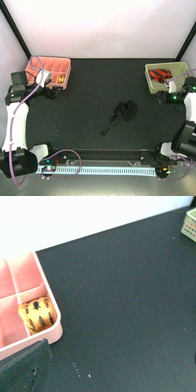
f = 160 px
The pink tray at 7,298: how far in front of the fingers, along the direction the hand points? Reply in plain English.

22.5 centimeters along the approach axis.

